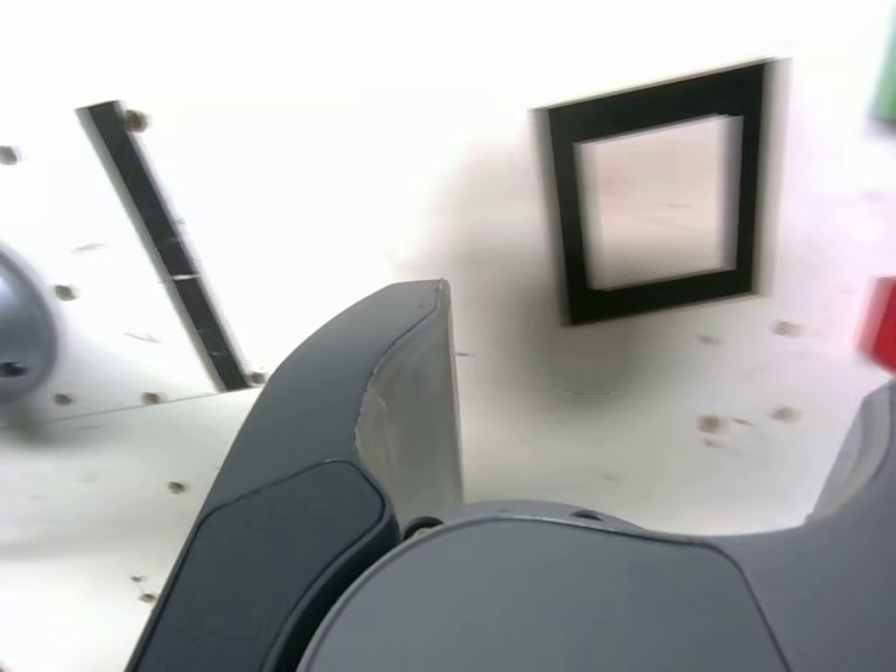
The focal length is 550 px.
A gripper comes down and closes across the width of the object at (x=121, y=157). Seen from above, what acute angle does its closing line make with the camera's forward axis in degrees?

approximately 77 degrees

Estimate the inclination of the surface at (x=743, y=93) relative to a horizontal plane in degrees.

approximately 0 degrees

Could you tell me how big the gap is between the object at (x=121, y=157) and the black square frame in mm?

approximately 172 millimetres

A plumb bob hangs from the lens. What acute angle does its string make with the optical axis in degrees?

approximately 29 degrees

